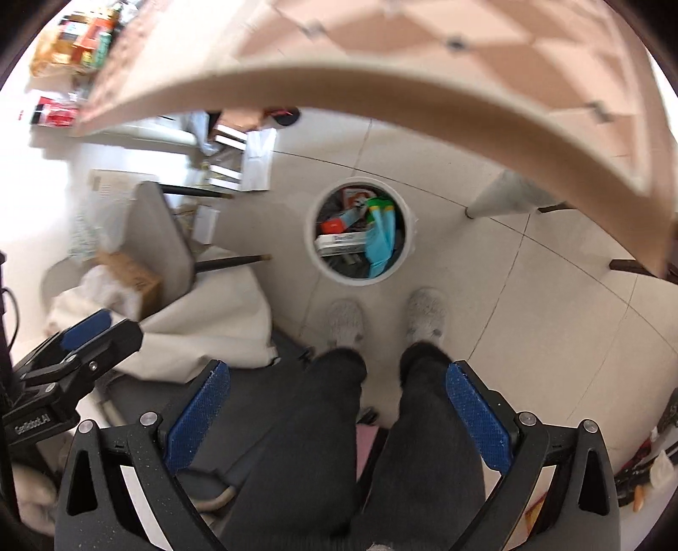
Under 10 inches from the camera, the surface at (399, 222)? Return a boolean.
False
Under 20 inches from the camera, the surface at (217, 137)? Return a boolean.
False
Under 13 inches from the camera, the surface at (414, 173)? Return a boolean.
False
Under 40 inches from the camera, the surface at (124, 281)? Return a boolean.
True
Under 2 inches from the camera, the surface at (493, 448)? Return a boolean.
False
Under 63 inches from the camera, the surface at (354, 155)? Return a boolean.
True
